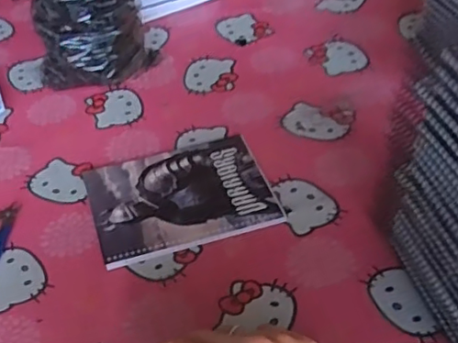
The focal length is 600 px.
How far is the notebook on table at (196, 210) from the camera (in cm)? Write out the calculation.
Edge pixels: (93, 221), (264, 175)
Actual size ≈ 20.0 cm
Size in pixels = √((264 - 93)² + (221 - 175)²) = 177 px
Distance = focal length × actual size / size in pixels = 600 × 20.0 / 177 = 67.8 cm
